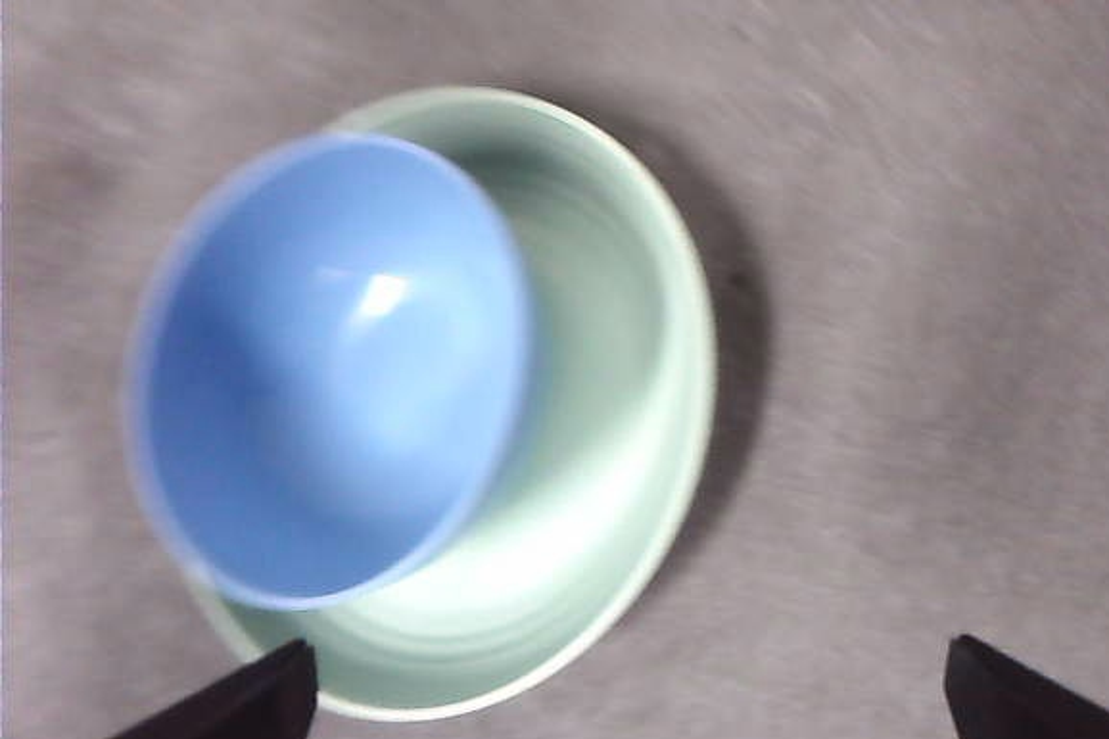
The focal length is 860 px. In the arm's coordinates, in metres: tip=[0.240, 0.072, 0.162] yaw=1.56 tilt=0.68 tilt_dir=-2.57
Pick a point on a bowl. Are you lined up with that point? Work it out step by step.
Bowl: pixel (329, 375)
Spot straight below the gripper: (827, 643)
Error right in the image ≈ -0.169 m
Error up in the image ≈ 0.090 m
Image right, in the arm's axes = (cos(yaw), sin(yaw)) = (cos(1.56), sin(1.56)) = (0.011, 1.000)
Image up, in the arm's axes = (-sin(yaw), cos(yaw)) = (-1.000, 0.011)
Move = error right · image right + error up · image up = -0.169 · (0.011, 1.000) + 0.090 · (-1.000, 0.011) = (-0.092, -0.168) m
Target = tip + move = (0.240, 0.072) + (-0.092, -0.168) = (0.148, -0.096) m
Distance to move = √((-0.092)² + (-0.168)²) = 0.192 m
Lined up (within 0.02 m)? 0.192 ≥ 0.02, so no
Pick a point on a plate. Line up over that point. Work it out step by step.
Plate: pixel (614, 384)
Spot straight below the gripper: (827, 643)
Error right in the image ≈ -0.065 m
Error up in the image ≈ 0.081 m
Image right, in the arm's axes = (cos(yaw), sin(yaw)) = (cos(1.56), sin(1.56)) = (0.011, 1.000)
Image up, in the arm's axes = (-sin(yaw), cos(yaw)) = (-1.000, 0.011)
Move = error right · image right + error up · image up = -0.065 · (0.011, 1.000) + 0.081 · (-1.000, 0.011) = (-0.082, -0.064) m
Target = tip + move = (0.240, 0.072) + (-0.082, -0.064) = (0.158, 0.008) m
Distance to move = √((-0.082)² + (-0.064)²) = 0.104 m
Lined up already (within 0.02 m)? 0.104 ≥ 0.02, so no
